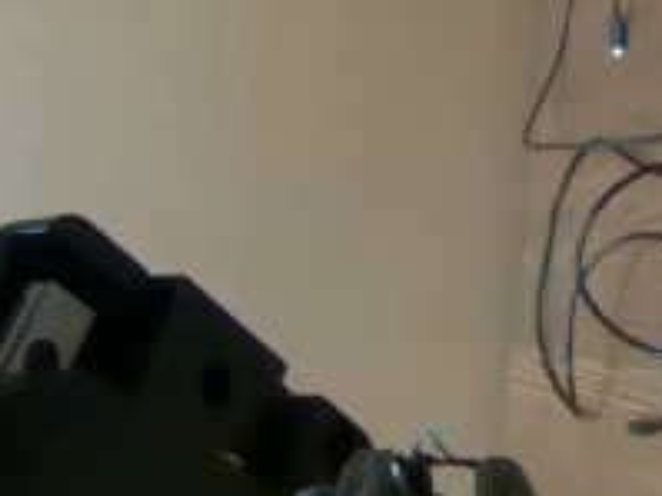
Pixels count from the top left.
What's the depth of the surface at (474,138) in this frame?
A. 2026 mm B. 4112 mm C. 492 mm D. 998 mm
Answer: D.
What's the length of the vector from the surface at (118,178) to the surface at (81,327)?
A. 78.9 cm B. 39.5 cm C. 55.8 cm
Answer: A.
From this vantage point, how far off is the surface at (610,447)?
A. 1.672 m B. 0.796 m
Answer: B.
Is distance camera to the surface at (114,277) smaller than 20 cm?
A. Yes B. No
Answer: A.
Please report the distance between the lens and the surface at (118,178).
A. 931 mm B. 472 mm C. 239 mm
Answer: A.
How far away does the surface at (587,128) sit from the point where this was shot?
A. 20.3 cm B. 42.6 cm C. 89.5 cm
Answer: C.
